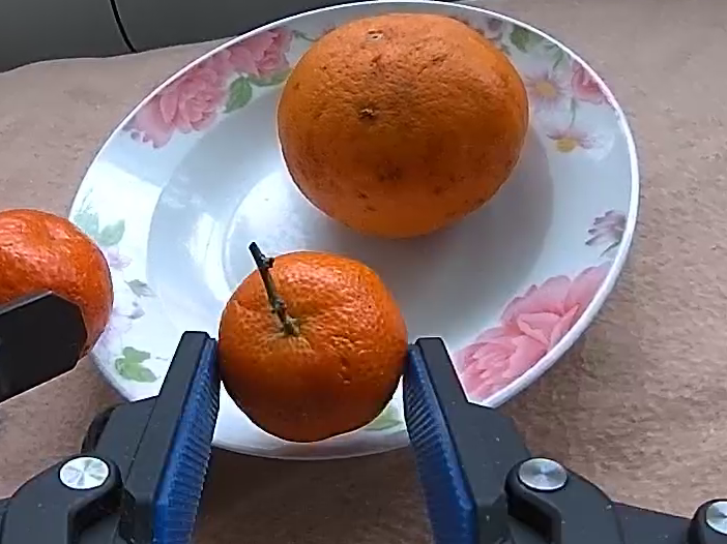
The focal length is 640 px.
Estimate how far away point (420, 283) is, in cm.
18.4
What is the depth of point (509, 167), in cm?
16.9
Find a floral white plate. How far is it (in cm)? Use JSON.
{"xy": [187, 180], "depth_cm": 23.0}
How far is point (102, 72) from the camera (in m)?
0.335
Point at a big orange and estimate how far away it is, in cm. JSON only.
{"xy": [401, 115], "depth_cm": 16.0}
